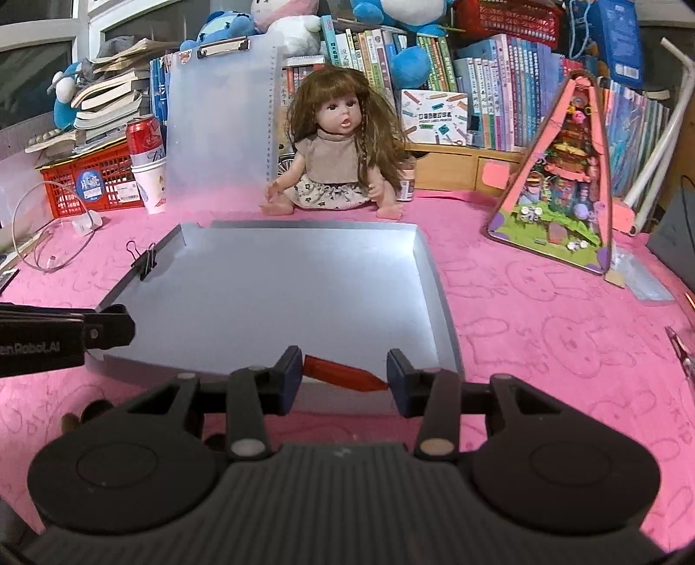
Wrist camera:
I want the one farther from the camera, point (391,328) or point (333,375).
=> point (391,328)
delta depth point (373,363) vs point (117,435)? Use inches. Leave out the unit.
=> 7.4
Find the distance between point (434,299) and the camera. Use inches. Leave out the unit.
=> 10.8
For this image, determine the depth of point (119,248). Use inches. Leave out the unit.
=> 16.1
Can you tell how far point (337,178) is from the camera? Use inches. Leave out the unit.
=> 19.1
